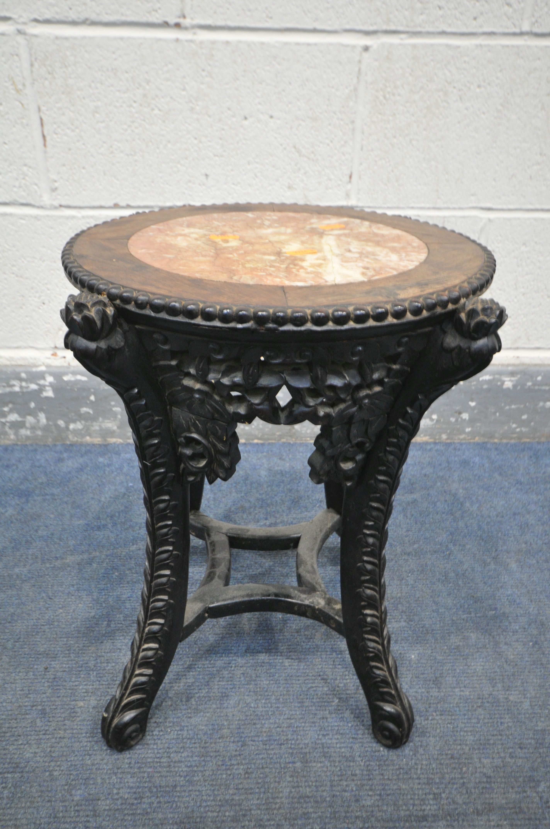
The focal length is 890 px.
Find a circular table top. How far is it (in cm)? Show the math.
Pixel: (278, 268)
Edge pixels: (63, 261), (494, 271)
Size in the image = sqrt((494 - 63)**2 + (271 - 261)**2) = 431 px
True size ~ 39.4 cm
Depth = focal length * true size / size in the image = 890 * 39.4 / 431 = 81.4 cm
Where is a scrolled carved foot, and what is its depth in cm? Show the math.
Pixel: (123, 726)
Edge pixels: (101, 734), (147, 719)
Size in the image = sqrt((147 - 101)**2 + (734 - 719)**2) = 48 px
True size ~ 4.8 cm
Depth = focal length * true size / size in the image = 890 * 4.8 / 48 = 89.0 cm
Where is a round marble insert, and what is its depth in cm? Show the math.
Pixel: (277, 248)
Edge pixels: (127, 243), (426, 253)
Size in the image = sqrt((426 - 127)**2 + (253 - 243)**2) = 299 px
True size ~ 29.2 cm
Depth = focal length * true size / size in the image = 890 * 29.2 / 299 = 86.9 cm
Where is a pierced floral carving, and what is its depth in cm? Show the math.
Pixel: (256, 387)
Edge pixels: (166, 399), (397, 392)
Size in the image = sqrt((397 - 166)**2 + (399 - 392)**2) = 231 px
True size ~ 20.2 cm
Depth = focal length * true size / size in the image = 890 * 20.2 / 231 = 77.8 cm
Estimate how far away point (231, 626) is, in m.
1.07
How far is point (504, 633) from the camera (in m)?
1.07
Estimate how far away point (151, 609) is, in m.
0.90
